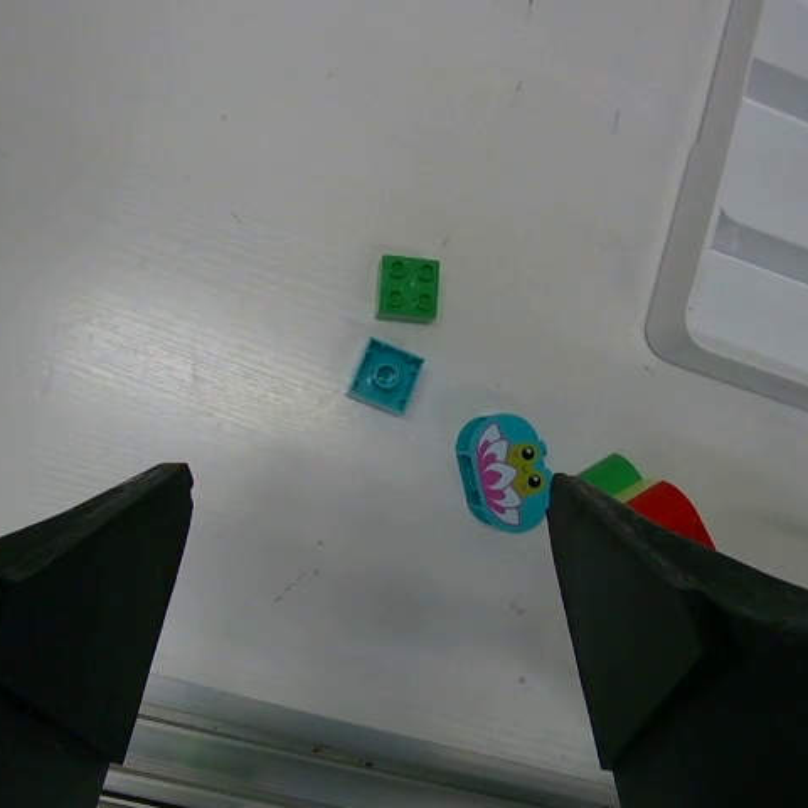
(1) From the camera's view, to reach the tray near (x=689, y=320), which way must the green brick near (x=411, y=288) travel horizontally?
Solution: Right
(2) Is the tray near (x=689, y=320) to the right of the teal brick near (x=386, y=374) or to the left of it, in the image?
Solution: Right
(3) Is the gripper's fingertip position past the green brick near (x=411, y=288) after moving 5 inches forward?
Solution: No
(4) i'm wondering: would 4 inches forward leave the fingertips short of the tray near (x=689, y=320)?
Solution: Yes
